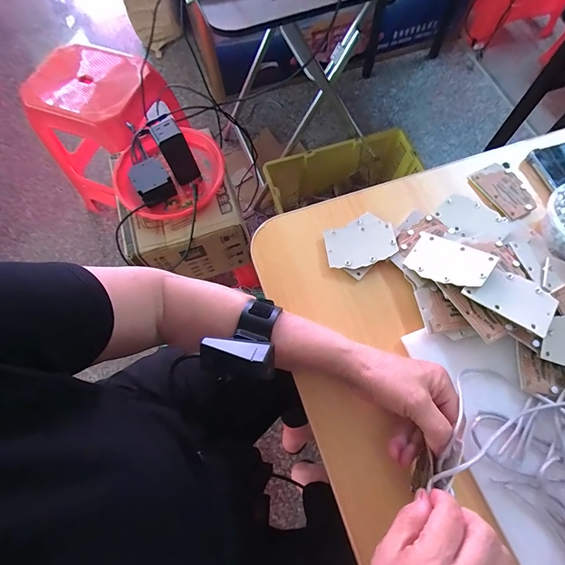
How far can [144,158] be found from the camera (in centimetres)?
74.8

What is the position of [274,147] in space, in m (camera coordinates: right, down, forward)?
(-0.033, -0.585, 1.458)

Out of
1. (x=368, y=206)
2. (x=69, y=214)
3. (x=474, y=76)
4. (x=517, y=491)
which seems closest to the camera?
(x=517, y=491)

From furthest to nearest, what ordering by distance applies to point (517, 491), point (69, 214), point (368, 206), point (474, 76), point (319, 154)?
1. point (474, 76)
2. point (69, 214)
3. point (319, 154)
4. point (368, 206)
5. point (517, 491)

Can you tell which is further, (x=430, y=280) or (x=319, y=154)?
(x=319, y=154)

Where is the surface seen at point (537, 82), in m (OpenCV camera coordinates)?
(0.599, -0.470, 0.792)

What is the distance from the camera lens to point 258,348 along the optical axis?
11.93 inches

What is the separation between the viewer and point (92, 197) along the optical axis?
1247 millimetres

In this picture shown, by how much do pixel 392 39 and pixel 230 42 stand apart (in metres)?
0.753

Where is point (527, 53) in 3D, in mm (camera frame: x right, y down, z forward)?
(1087, -1014, 1494)

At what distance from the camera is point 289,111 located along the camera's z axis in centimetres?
140.6

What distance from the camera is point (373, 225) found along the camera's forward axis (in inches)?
16.77

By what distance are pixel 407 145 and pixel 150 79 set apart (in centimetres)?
79.1

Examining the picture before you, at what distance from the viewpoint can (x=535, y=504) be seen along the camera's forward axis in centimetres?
31.3

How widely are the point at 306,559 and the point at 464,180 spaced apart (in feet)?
1.915

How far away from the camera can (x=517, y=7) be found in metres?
1.450

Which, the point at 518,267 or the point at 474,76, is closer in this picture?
the point at 518,267

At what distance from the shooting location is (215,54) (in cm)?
128.0

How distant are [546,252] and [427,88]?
4.610ft

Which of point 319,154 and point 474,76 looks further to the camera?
point 474,76

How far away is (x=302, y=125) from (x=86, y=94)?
1.961ft

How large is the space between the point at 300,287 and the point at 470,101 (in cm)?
155.1

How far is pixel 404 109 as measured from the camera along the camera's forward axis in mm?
1450
